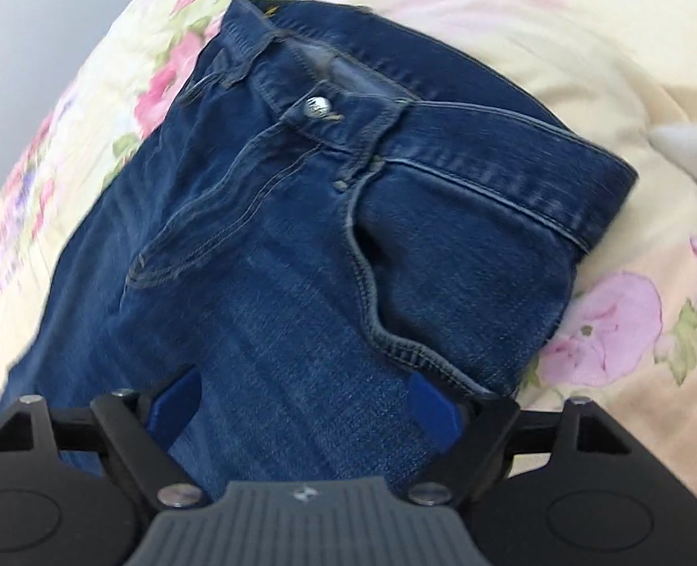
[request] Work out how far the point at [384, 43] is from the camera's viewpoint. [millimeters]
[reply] ~256mm
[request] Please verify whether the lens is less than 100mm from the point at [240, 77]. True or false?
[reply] false
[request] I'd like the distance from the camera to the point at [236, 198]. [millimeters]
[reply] ~284mm
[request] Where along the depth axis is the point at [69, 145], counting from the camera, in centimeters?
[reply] ~55.0cm
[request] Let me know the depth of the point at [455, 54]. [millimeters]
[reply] ~227mm
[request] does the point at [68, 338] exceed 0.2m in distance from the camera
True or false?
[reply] true
